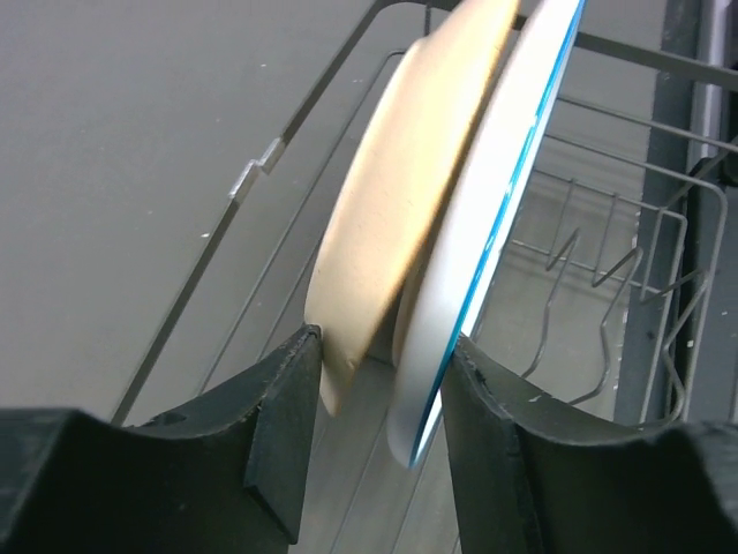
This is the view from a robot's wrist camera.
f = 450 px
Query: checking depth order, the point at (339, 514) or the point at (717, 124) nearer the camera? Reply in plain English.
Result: Depth-wise, of the point at (339, 514) and the point at (717, 124), the nearer is the point at (339, 514).
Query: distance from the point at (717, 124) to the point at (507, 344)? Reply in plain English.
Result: Straight-line distance, the point at (717, 124) to the point at (507, 344): 245 millimetres.
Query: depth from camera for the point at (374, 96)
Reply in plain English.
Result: The camera's distance to the point at (374, 96) comes out to 375 millimetres.
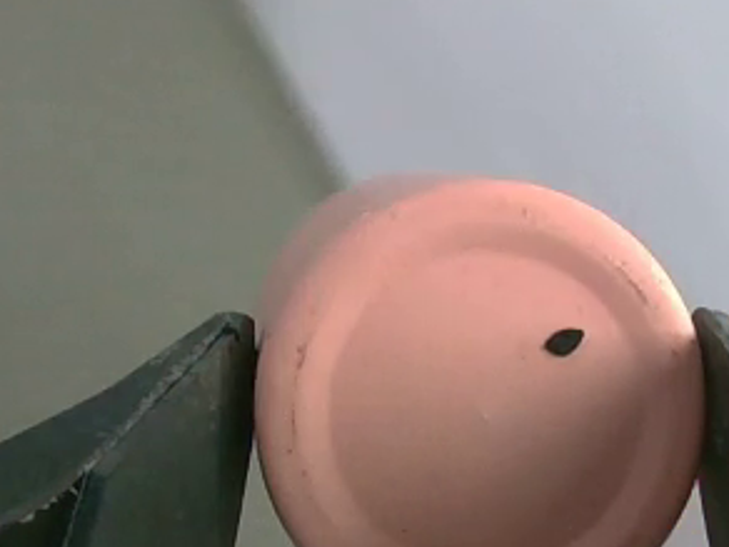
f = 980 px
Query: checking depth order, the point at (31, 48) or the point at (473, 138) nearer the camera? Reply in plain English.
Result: Depth-wise, of the point at (31, 48) and the point at (473, 138), the nearer is the point at (31, 48).
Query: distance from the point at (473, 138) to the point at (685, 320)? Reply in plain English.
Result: Straight-line distance, the point at (473, 138) to the point at (685, 320): 717 millimetres.
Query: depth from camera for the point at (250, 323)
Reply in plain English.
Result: The camera's distance to the point at (250, 323) comes out to 147 millimetres.
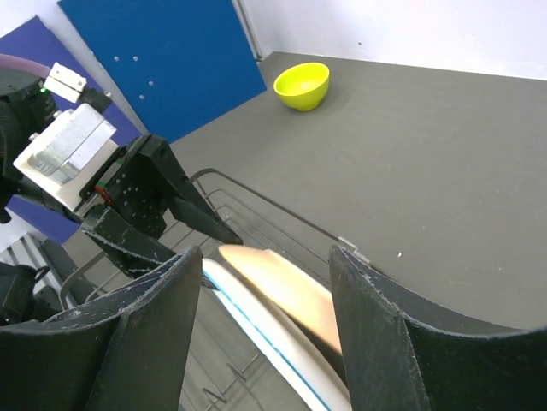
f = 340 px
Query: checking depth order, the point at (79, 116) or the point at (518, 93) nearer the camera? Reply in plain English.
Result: Depth-wise, of the point at (79, 116) and the point at (518, 93), the nearer is the point at (79, 116).
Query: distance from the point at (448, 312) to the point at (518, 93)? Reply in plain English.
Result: Straight-line distance, the point at (448, 312) to the point at (518, 93): 611 millimetres.
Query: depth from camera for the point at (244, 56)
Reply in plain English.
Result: The camera's distance to the point at (244, 56) comes out to 728 millimetres.
